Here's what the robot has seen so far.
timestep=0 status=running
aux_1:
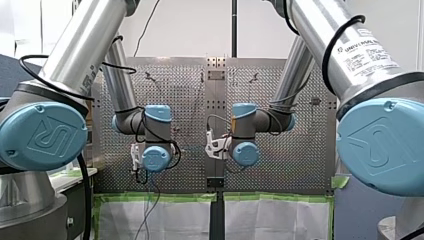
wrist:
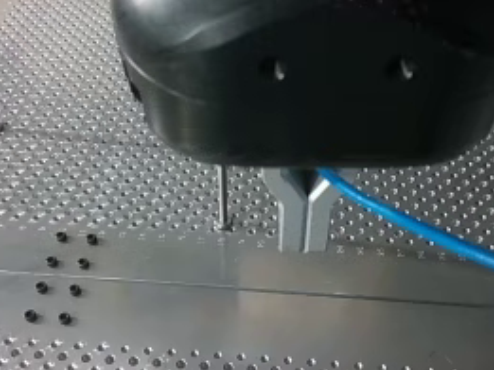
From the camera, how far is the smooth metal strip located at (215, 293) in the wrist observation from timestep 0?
Approximately 53.4 cm.
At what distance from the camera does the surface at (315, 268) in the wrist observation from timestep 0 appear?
Depth: 55.5 cm.
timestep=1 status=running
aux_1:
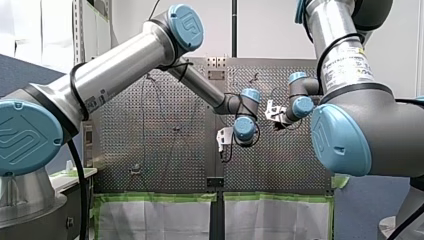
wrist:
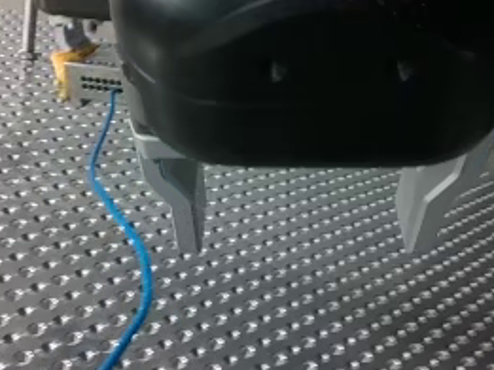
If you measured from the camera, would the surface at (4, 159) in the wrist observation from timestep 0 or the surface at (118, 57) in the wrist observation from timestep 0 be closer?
the surface at (4, 159) in the wrist observation from timestep 0
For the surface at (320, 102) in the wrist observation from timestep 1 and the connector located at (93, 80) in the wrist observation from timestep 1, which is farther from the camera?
the connector located at (93, 80) in the wrist observation from timestep 1
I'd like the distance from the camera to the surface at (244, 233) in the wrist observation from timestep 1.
It's roughly 44.2 cm from the lens.
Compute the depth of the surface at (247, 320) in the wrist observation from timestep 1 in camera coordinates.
The surface at (247, 320) in the wrist observation from timestep 1 sits about 36.9 cm away.
